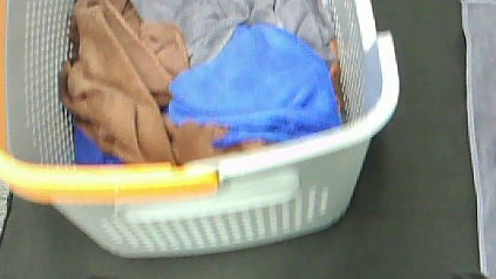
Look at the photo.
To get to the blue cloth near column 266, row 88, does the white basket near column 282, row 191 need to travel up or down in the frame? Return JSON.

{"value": "up"}

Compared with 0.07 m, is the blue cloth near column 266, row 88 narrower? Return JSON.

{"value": false}

